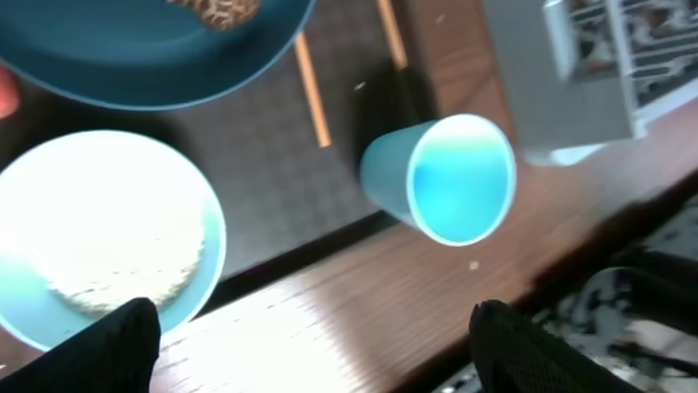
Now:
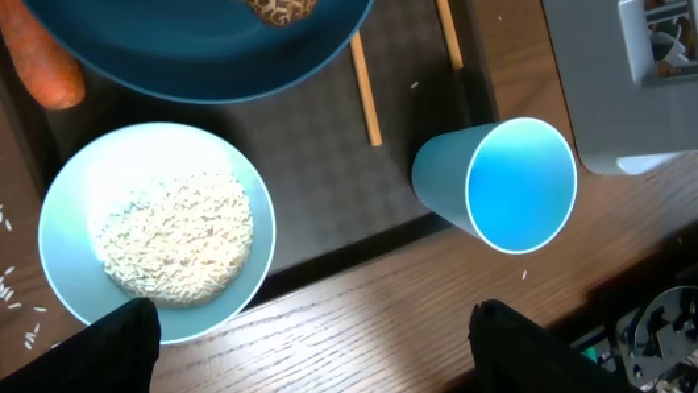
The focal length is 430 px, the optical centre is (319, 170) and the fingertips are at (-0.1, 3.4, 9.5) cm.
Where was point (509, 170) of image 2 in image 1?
[450, 166]
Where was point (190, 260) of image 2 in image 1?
[140, 270]
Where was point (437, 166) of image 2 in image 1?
[382, 164]
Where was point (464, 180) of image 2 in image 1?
[406, 178]
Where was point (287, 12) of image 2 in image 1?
[229, 16]
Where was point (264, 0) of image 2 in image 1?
[204, 5]
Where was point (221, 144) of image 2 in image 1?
[166, 149]
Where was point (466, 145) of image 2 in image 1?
[408, 144]
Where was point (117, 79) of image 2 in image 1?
[53, 88]
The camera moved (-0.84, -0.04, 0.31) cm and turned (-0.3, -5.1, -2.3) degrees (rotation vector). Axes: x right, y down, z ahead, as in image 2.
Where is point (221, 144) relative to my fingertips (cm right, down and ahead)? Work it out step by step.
Match in image 1: (166, 149)
Lens distortion: small, but there's too little parallax to triangulate reliably
Estimated depth ~ 22.9 cm
Right of the camera = (x - centre x) * depth / focal length = (221 - 319) * 22.9 / 430 = -5.2 cm
Down from the camera = (y - centre y) * depth / focal length = (144 - 170) * 22.9 / 430 = -1.4 cm
From the fingertips = (right, down, depth) - fingertips = (-5.2, -1.4, 22.9) - (-0.1, 3.4, 9.5) = (-5.1, -4.8, 13.4) cm
Would the fingertips close on that exact spot? no
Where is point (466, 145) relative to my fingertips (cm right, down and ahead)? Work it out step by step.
Match in image 1: (408, 144)
Lens distortion: small
Corrected for the turn = (408, 144) rotated by (0.3, 5.1, 2.3) degrees = (450, 146)
Disparity in x = 450 - 466 = -16 px
Pixels from centre = 450 - 319 = 131 px
Depth = (focal length * move right - pixels from centre * move ahead) / disparity = (430 * (-0.84) - 131 * 0.31) / (-16) = (-361.2 - 40.61) / (-16) = -401.81 / (-16) = 25.1 cm
Right of the camera = (x - centre x) * depth / focal length = (466 - 319) * 25.1 / 430 = 8.6 cm
Down from the camera = (y - centre y) * depth / focal length = (145 - 170) * 25.1 / 430 = -1.5 cm
From the fingertips = (right, down, depth) - fingertips = (8.6, -1.5, 25.1) - (-0.1, 3.4, 9.5) = (8.7, -4.9, 15.6) cm
Would the fingertips close on that exact spot? no
